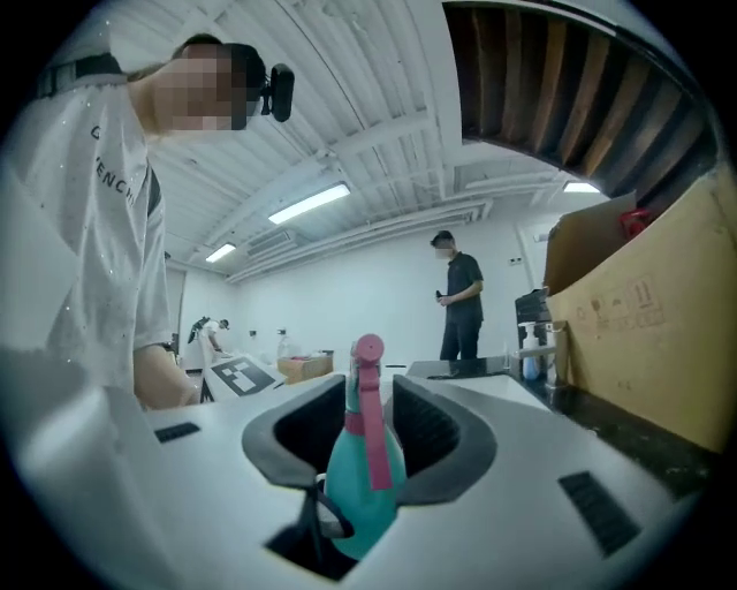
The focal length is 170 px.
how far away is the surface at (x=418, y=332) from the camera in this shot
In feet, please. 7.9
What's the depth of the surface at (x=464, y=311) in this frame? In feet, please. 4.4
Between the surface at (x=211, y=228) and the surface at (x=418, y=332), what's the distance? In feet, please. 13.0
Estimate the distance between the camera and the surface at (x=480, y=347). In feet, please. 6.7
